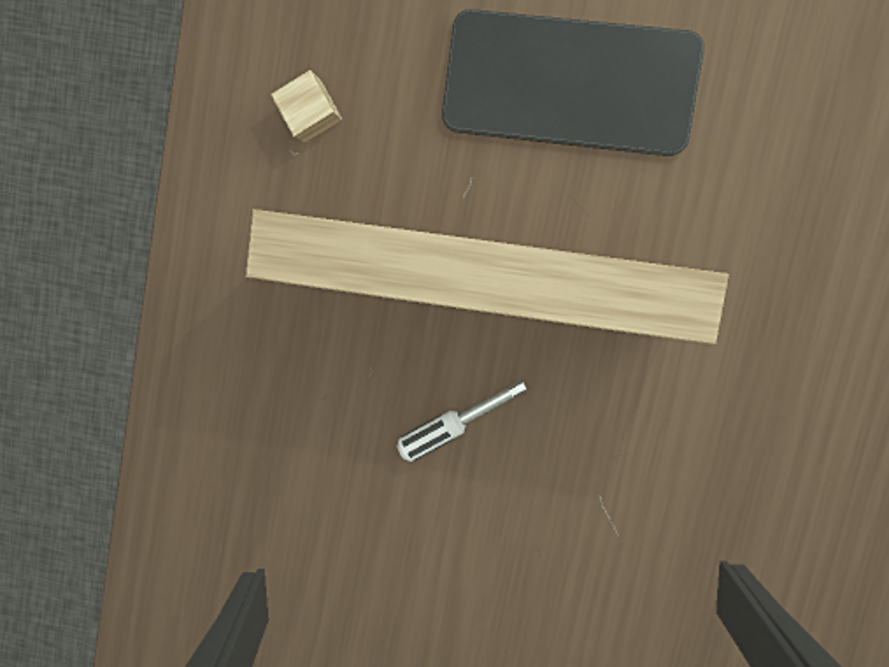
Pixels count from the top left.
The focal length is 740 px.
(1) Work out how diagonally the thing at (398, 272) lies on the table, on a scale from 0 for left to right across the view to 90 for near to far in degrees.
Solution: 8 degrees
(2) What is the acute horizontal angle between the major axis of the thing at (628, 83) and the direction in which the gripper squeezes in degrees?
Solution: 9 degrees
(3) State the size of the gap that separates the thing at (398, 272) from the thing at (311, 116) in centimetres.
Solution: 5 cm
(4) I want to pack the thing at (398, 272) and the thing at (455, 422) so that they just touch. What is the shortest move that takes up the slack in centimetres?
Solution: 5 cm
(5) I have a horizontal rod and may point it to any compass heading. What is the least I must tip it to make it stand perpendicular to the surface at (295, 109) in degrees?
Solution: 90 degrees
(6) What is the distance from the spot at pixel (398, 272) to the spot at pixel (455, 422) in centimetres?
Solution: 13 cm
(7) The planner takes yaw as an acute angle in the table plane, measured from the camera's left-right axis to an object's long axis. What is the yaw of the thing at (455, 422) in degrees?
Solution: 30 degrees
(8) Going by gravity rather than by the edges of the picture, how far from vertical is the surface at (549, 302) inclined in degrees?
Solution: 90 degrees
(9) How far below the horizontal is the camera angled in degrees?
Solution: 82 degrees
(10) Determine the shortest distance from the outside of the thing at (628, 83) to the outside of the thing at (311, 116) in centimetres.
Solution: 6 cm
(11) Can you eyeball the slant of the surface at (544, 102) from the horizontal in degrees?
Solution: 0 degrees
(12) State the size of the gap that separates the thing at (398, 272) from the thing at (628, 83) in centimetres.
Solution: 6 cm
